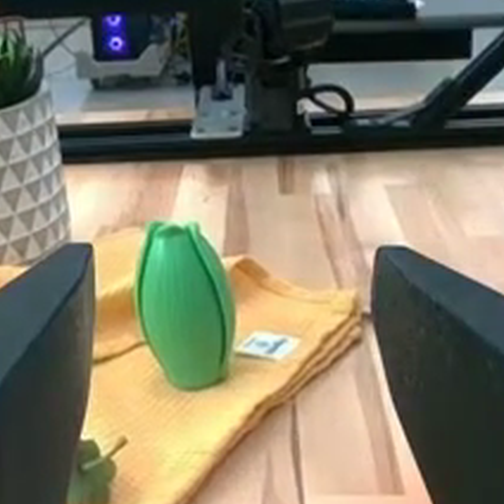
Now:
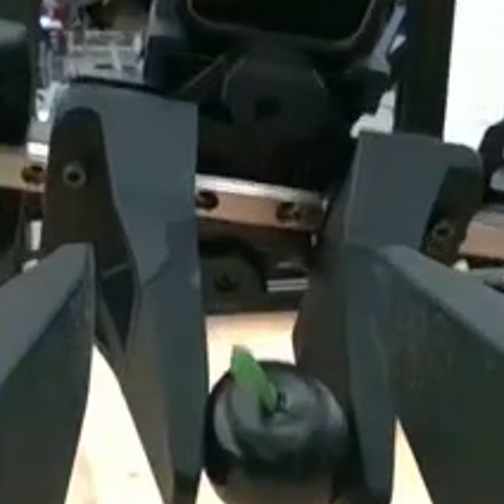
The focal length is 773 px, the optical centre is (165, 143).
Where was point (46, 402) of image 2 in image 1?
on the gripper
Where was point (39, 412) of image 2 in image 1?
on the gripper
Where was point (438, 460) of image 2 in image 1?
on the gripper
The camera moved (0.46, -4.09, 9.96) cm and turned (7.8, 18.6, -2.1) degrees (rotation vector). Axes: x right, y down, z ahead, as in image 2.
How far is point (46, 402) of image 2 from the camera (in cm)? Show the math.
Same point in image 1: it moves with the camera, so can't triangulate
Depth by eye ≈ 7.8 cm
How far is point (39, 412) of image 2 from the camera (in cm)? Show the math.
Same point in image 1: it moves with the camera, so can't triangulate
Depth by eye ≈ 7.6 cm
